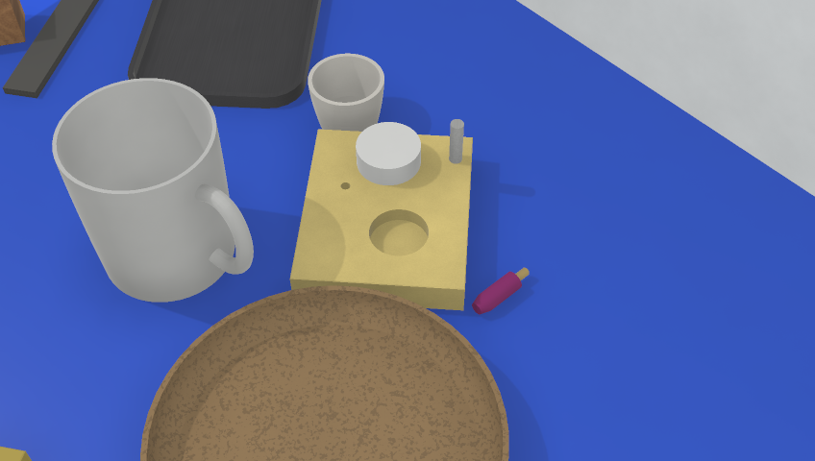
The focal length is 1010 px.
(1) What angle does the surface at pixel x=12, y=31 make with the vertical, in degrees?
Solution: about 0 degrees
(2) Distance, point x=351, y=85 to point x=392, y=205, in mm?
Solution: about 126 millimetres
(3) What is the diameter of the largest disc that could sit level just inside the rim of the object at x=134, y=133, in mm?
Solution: about 87 millimetres
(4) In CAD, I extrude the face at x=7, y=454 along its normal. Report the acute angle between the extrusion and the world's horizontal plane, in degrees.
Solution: about 90 degrees
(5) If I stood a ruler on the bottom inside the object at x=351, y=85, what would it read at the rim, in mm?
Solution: about 34 millimetres
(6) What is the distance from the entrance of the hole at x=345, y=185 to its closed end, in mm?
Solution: about 5 millimetres
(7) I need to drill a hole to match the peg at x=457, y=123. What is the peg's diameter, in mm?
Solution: about 9 millimetres
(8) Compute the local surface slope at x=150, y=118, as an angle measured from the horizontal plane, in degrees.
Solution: about 89 degrees
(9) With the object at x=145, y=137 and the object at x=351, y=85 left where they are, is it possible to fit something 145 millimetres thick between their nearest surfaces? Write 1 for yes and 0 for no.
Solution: 0
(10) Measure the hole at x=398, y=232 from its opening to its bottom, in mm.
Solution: about 10 millimetres
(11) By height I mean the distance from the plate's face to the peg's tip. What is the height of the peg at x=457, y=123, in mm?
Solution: about 33 millimetres
